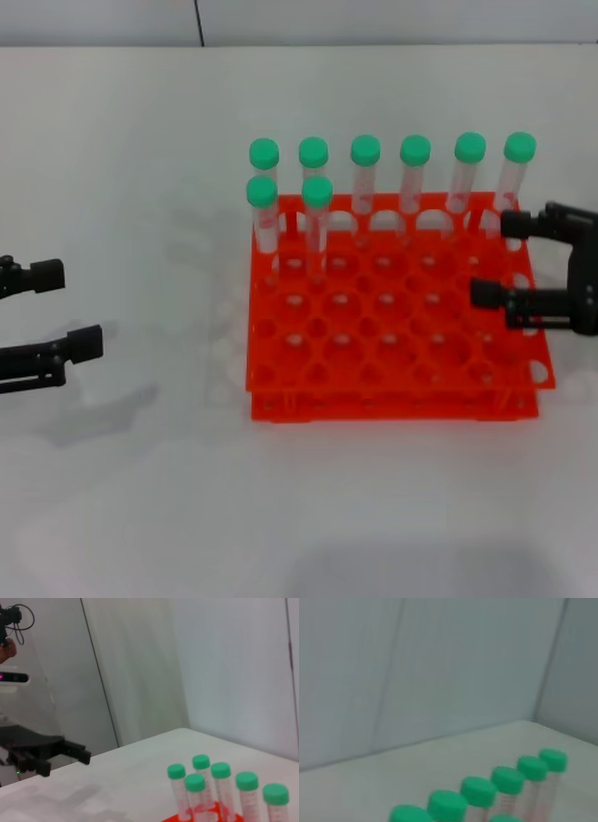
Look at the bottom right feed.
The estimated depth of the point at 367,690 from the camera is 0.703 meters.
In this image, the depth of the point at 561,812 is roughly 0.705 meters.
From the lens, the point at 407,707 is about 0.770 meters away.
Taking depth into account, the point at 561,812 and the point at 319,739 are 0.253 meters apart.
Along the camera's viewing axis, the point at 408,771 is 0.716 meters out.
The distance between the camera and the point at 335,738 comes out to 0.685 meters.
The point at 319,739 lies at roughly 0.666 meters from the camera.
